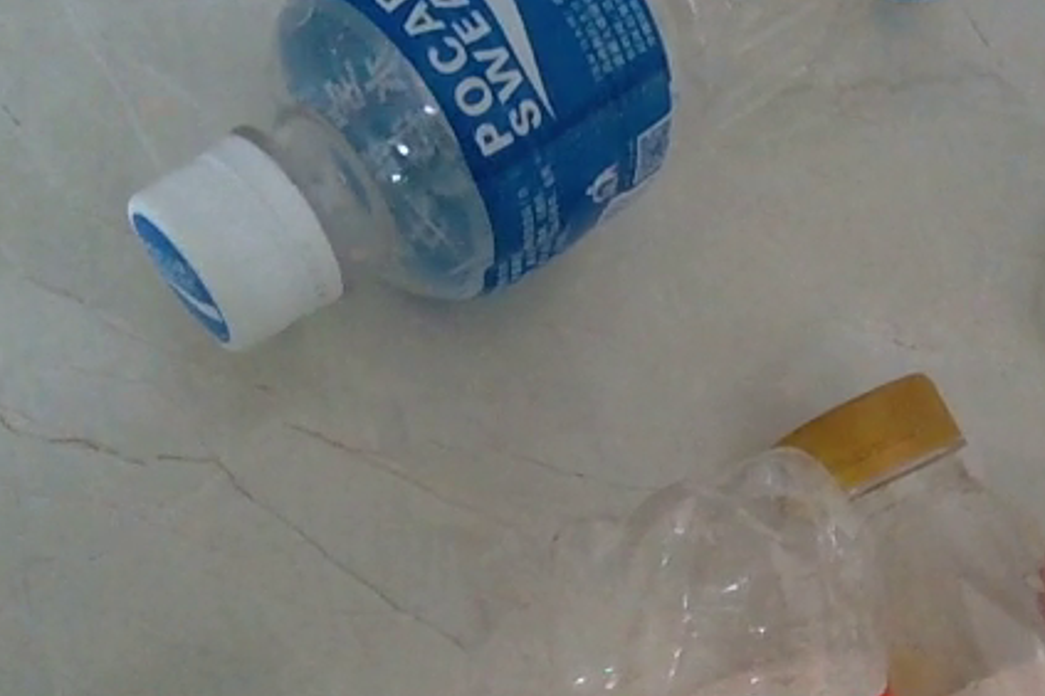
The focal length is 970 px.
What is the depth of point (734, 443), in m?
0.23
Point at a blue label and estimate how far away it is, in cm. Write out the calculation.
Pixel: (171, 262)
Opposite edges: (136, 215), (227, 342)
Span in the image = √((227 − 136)² + (342 − 215)²) = 156 px
Actual span ≈ 2.5 cm
Depth = focal length × actual span ÷ span in the image = 970 × 2.5 ÷ 156 = 15.5 cm
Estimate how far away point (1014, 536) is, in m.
0.21
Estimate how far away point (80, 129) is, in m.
0.19
